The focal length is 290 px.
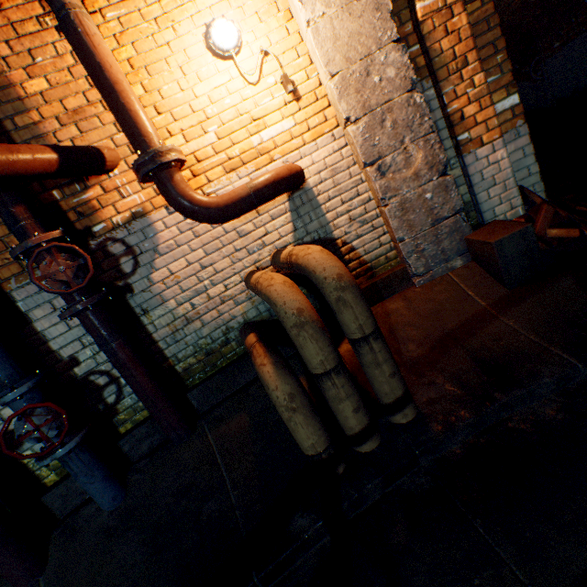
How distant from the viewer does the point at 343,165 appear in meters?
2.78

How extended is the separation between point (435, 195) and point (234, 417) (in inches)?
106

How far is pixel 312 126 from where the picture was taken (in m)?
2.69

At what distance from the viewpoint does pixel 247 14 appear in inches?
96.4

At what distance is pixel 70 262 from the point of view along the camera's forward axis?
6.49 feet

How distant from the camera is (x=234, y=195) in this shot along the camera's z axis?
7.57 ft

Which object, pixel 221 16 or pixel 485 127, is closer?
pixel 221 16

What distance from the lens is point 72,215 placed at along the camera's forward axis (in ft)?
7.76

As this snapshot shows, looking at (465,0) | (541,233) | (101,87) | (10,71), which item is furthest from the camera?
(541,233)

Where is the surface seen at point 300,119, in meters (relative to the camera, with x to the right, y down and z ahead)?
(0.06, -1.58, 2.67)

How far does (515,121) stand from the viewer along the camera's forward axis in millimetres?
2701

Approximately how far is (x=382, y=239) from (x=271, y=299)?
65.1 inches

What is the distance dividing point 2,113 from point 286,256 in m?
2.35

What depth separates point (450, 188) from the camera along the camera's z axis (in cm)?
269

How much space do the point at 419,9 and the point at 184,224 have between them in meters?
2.60

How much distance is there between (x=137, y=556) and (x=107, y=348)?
4.65 feet

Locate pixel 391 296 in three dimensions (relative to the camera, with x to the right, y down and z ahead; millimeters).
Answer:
(1004, 33, 3018)

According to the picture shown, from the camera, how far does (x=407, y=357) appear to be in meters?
2.46

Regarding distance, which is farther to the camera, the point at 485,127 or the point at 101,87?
the point at 485,127

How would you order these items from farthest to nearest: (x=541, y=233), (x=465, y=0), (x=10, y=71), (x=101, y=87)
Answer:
(x=541, y=233) → (x=465, y=0) → (x=10, y=71) → (x=101, y=87)

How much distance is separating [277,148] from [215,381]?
2229 millimetres

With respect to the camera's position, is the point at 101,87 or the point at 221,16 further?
the point at 221,16

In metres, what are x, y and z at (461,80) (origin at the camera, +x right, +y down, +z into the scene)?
(1.44, -1.82, 2.51)
